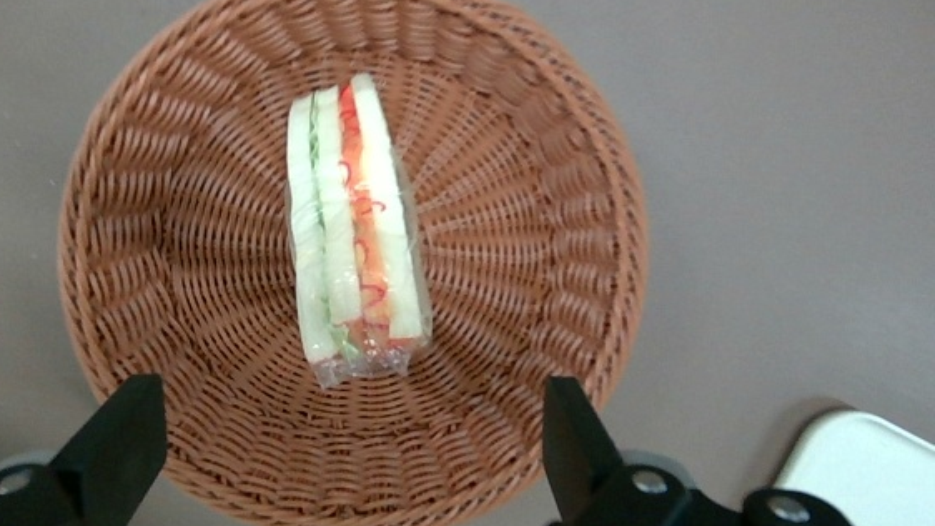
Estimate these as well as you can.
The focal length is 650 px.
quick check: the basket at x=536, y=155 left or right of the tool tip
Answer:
right
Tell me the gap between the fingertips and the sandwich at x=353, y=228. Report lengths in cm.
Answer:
10.3
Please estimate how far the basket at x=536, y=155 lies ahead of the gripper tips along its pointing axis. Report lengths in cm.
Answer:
20.5
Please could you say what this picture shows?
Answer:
The picture shows a sandwich in clear wrapping lying in a round brown wicker basket on a grey surface, with two black gripper jaws at the bottom and part of a white object with a rounded corner at the lower right.
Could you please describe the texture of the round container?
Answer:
It has a woven, wicker-like texture with strands radiating out from the centre.
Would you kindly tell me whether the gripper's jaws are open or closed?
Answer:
The gripper's jaws are open, with a wide gap between them.
